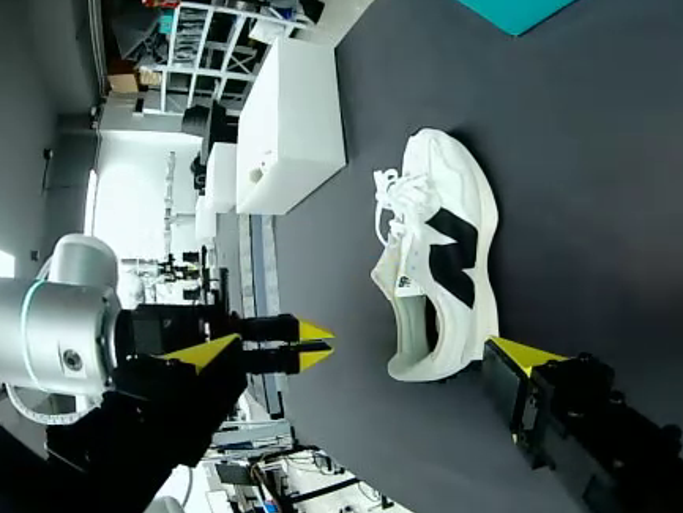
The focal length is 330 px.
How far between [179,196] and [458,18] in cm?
474.7

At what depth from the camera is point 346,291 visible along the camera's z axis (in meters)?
0.643

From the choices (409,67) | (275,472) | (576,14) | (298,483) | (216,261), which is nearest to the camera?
(576,14)

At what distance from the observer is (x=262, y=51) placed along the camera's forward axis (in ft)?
12.043

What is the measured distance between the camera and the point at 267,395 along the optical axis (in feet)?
4.281

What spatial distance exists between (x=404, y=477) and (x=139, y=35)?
3.833 metres

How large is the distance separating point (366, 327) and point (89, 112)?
214.27 inches

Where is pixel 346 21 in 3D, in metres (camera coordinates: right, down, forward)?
(0.008, -1.858, 2.158)

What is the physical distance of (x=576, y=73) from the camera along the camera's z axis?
0.225 m

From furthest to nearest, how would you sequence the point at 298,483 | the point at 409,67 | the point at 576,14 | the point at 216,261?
the point at 298,483 → the point at 216,261 → the point at 409,67 → the point at 576,14

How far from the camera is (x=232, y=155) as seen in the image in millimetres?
1573

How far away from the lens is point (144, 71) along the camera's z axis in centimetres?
343.1

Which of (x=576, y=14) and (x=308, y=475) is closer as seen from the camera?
(x=576, y=14)

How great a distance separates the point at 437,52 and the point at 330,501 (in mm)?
3687

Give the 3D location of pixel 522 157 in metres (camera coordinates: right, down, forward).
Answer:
(0.190, -0.101, 0.299)

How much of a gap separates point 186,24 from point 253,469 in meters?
4.076

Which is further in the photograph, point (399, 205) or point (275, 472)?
point (275, 472)

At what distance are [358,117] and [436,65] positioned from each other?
0.210 metres

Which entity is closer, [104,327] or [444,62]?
[104,327]

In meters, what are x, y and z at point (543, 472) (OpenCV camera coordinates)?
(0.219, 0.256, 0.265)

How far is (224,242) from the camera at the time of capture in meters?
1.981

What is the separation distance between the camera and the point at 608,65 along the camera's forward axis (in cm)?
19.3

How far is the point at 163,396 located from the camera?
65 millimetres
